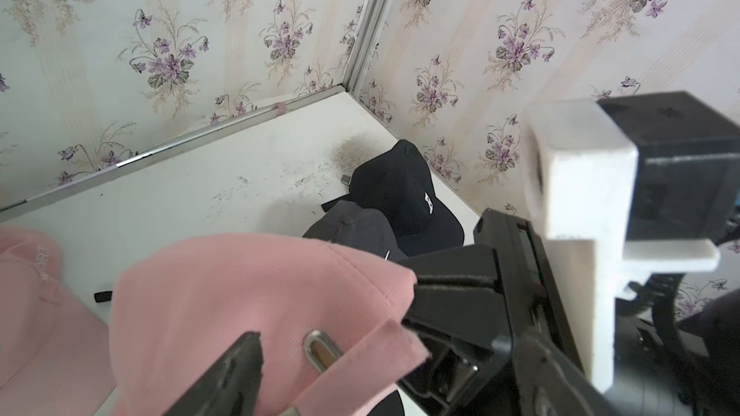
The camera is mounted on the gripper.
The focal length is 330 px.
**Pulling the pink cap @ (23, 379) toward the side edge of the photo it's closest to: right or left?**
left

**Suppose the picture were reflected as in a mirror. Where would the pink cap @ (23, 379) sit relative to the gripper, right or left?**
right

